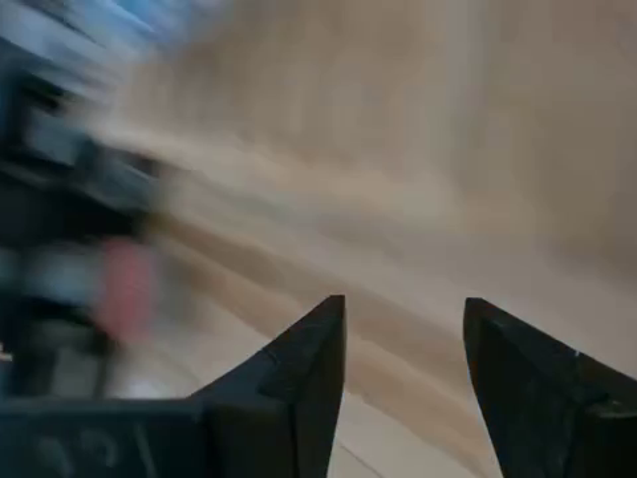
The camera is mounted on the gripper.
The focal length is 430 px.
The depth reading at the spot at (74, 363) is 67 cm.
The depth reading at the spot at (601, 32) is 27 cm.
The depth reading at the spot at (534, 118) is 30 cm.
